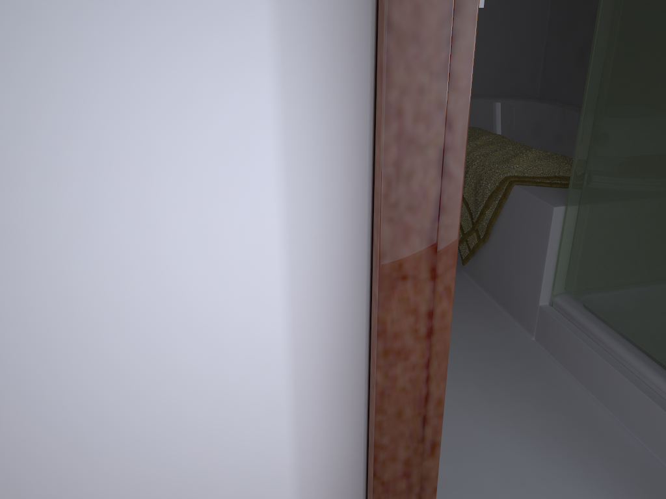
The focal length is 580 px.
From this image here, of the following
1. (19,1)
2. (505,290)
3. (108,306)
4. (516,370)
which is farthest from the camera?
(505,290)

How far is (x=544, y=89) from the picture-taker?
3411 millimetres

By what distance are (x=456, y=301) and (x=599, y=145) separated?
764 millimetres

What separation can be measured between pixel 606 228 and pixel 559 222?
162 mm

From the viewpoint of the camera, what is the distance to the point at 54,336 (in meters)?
0.54

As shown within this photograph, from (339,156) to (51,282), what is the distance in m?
0.28

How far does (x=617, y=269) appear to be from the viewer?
1.53 m

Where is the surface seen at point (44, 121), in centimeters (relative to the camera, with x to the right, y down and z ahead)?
(-23, -10, 46)

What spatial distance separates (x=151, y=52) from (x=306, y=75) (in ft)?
0.42

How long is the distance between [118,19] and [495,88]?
3.24 meters

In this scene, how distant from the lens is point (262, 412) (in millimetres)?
627

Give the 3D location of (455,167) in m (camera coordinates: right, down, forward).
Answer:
(0.11, -0.07, 0.51)

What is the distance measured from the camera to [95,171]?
0.49 meters

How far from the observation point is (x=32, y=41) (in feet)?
1.44

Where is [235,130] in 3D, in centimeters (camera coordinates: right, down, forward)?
(-8, -10, 50)

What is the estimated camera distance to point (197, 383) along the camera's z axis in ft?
1.95

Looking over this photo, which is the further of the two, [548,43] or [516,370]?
[548,43]

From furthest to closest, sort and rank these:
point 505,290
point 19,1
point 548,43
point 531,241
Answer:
point 548,43
point 505,290
point 531,241
point 19,1

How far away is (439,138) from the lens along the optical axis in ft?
1.62

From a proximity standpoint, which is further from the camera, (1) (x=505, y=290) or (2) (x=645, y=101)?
(1) (x=505, y=290)

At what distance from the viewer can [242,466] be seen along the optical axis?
2.13 ft

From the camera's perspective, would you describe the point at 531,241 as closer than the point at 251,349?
No

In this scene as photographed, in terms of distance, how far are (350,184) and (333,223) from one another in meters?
0.04
